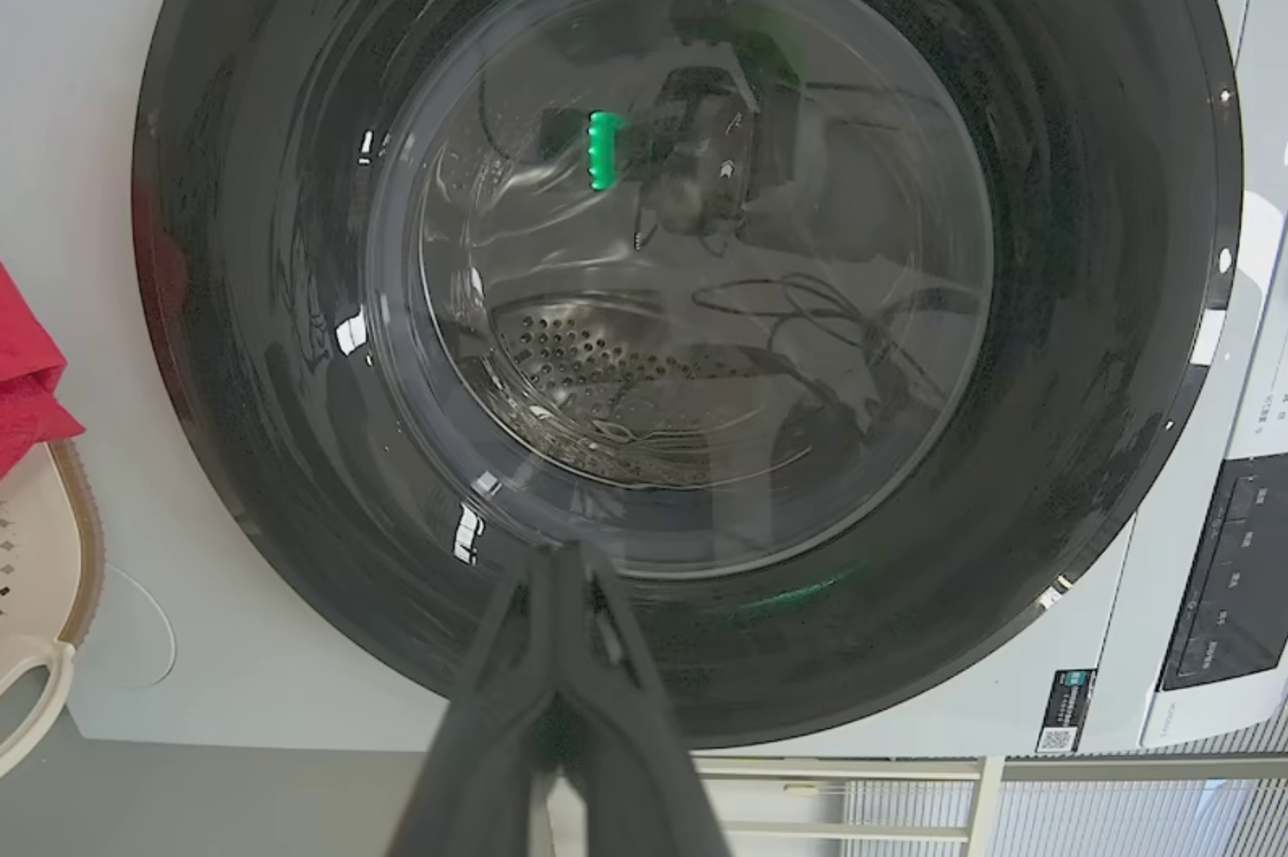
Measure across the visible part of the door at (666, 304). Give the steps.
Actual size: about 42.7 cm
Endpoints: (144, 304), (1211, 304)
Size in the image = 1211 - 144 = 1067 px
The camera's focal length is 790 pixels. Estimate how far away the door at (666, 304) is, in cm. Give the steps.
Depth = focal length * actual size / size in the image = 790 * 42.7 / 1067 = 31.6 cm
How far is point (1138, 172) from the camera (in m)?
0.270
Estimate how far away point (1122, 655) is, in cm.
42.1
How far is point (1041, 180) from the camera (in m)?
0.305
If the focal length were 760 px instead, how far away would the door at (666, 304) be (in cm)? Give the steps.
Depth = focal length * actual size / size in the image = 760 * 42.7 / 1067 = 30.4 cm
